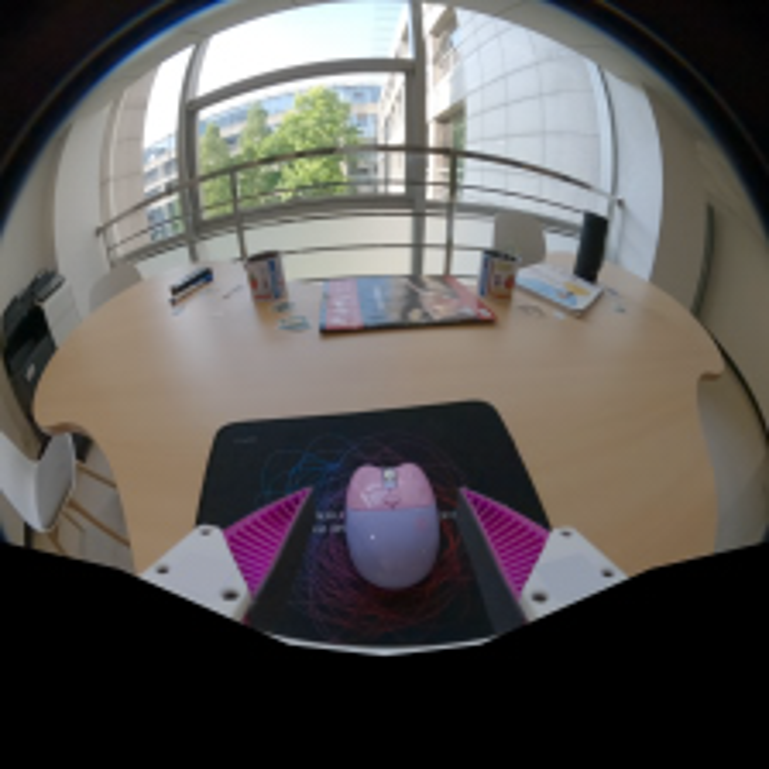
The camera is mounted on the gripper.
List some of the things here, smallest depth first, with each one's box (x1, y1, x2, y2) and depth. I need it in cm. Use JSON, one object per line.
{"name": "black mouse pad", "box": [196, 402, 549, 645], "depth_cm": 16.9}
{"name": "pink and purple computer mouse", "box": [347, 463, 439, 590], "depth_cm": 17.2}
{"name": "mug", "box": [244, 251, 288, 299], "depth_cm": 49.3}
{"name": "book", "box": [319, 275, 494, 333], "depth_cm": 50.4}
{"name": "book", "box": [515, 264, 604, 316], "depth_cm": 59.5}
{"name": "black cylindrical speaker", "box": [573, 213, 608, 282], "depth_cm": 65.4}
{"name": "white chair", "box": [491, 209, 546, 268], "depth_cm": 125.5}

